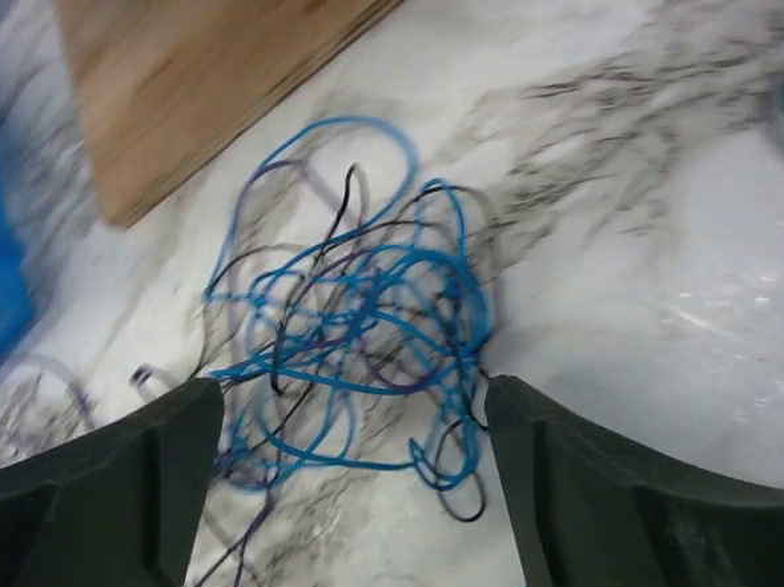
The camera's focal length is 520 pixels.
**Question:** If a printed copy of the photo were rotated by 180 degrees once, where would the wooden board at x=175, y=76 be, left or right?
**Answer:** Right

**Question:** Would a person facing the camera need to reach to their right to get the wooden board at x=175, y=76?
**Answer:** Yes

